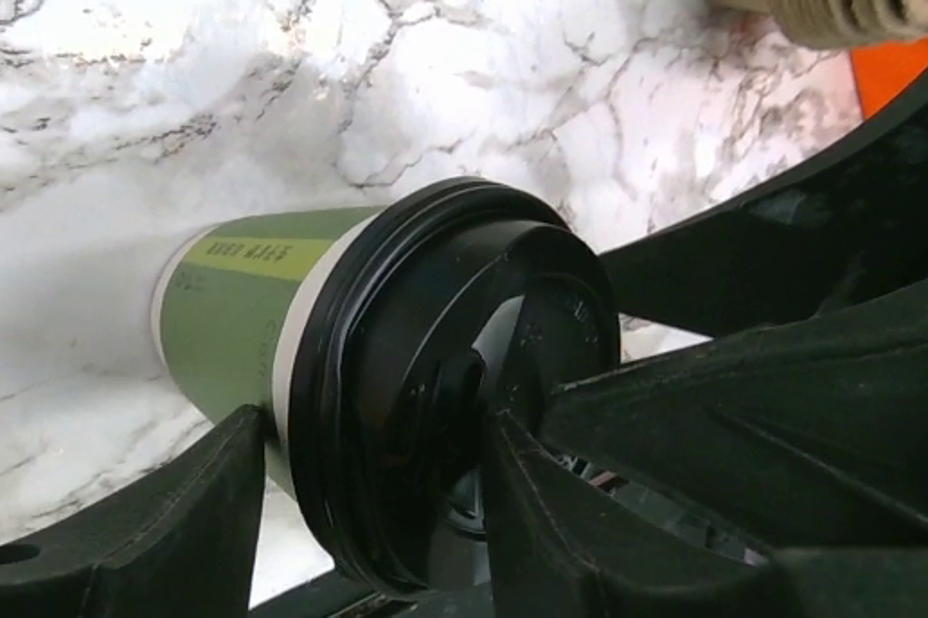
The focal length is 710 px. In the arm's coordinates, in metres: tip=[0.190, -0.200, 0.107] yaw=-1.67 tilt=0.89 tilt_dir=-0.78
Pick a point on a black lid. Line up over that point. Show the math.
Black lid: pixel (464, 304)
Where the gripper would land: (373, 424)
Offset right in the picture ≈ 0.006 m
Offset up in the picture ≈ 0.028 m
Picture right, in the arm's axes = (cos(yaw), sin(yaw)) = (cos(-1.67), sin(-1.67)) = (-0.099, -0.995)
Picture up, in the arm's axes = (-sin(yaw), cos(yaw)) = (0.995, -0.099)
Move = offset right · picture right + offset up · picture up = 0.006 · (-0.099, -0.995) + 0.028 · (0.995, -0.099) = (0.027, -0.009) m
New position = tip + move = (0.190, -0.200) + (0.027, -0.009) = (0.217, -0.209) m
Distance to move = √(0.027² + (-0.009)²) = 0.028 m
Lined up before the move (within 0.02 m)? 0.028 ≥ 0.02, so no
